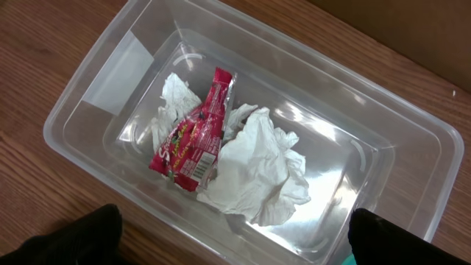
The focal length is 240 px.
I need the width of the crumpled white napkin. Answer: Around 0.103 m
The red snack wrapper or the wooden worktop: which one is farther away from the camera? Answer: The wooden worktop
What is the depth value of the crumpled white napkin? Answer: Around 0.265 m
